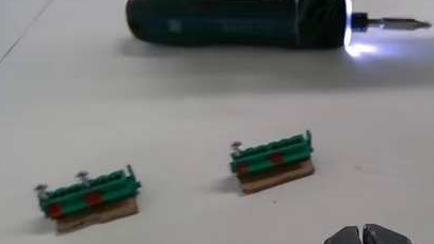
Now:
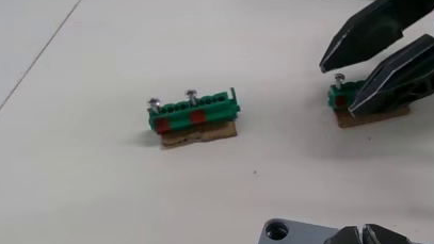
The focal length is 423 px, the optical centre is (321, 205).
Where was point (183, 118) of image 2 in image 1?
[78, 201]
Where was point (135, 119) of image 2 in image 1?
[26, 206]
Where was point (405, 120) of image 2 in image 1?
[310, 180]
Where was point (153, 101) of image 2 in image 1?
[40, 188]
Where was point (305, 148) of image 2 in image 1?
[209, 219]
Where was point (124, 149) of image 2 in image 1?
[14, 240]
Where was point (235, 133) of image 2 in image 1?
[136, 211]
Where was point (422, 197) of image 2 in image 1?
out of view
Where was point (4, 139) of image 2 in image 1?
out of view
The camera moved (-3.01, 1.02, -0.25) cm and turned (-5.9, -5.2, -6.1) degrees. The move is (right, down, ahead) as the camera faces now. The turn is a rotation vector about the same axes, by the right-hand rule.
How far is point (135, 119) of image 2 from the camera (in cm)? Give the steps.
Same point in image 1: (26, 206)
Lens distortion: small
Without the rotation = (26, 206) rotated by (5.9, 5.2, 6.1) degrees = (81, 136)
Shift in x = 81 - 135 = -54 px
Pixels from centre = 81 - 321 = -240 px
Depth = (focal length × move right - pixels from centre × move ahead) / shift = (423 × (-3.01) - (-240) × (-0.25)) / (-54) = (-1273.23 - 60) / (-54) = -1333.23 / (-54) = 24.7 cm
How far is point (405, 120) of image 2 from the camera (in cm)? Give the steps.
Same point in image 1: (310, 180)
Lens distortion: small
Without the rotation = (310, 180) rotated by (5.9, 5.2, 6.1) degrees = (354, 137)
Shift in x = 354 - 405 = -51 px
Pixels from centre = 354 - 321 = 33 px
Depth = (focal length × move right - pixels from centre × move ahead) / shift = (423 × (-3.01) - 33 × (-0.25)) / (-51) = (-1273.23 - (-8.25)) / (-51) = -1264.98 / (-51) = 24.8 cm
